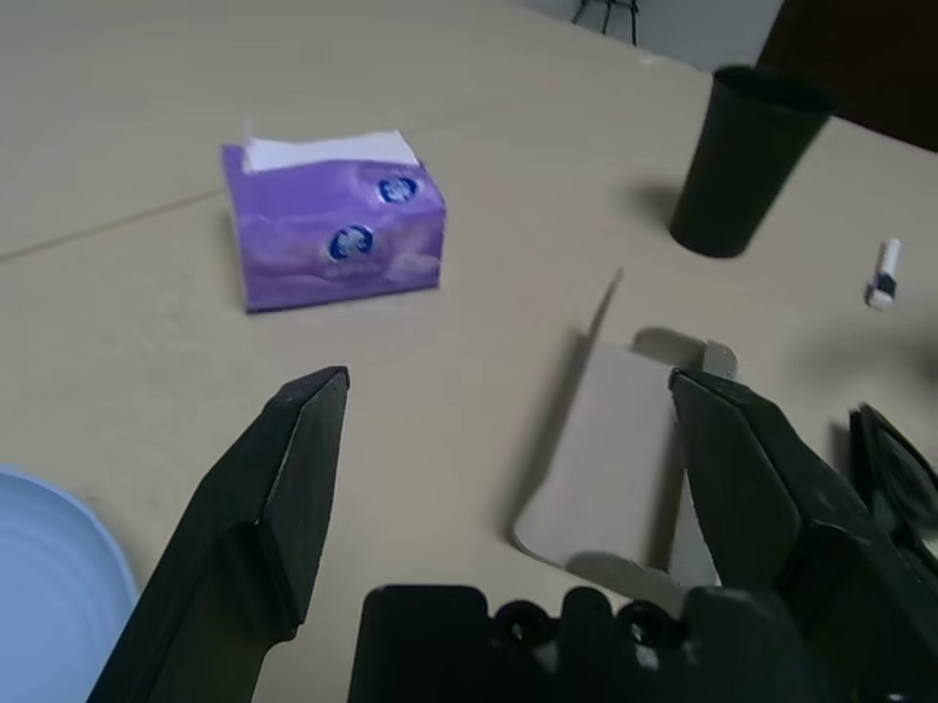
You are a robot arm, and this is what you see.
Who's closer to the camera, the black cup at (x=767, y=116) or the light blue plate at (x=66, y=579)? The light blue plate.
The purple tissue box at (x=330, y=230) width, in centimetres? Roughly 7.9 cm.
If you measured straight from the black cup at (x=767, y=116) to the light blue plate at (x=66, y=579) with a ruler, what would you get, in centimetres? Roughly 41.9 cm.
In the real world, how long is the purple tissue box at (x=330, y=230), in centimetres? Roughly 11.3 cm.
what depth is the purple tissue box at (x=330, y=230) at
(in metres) Roughly 0.310 m.
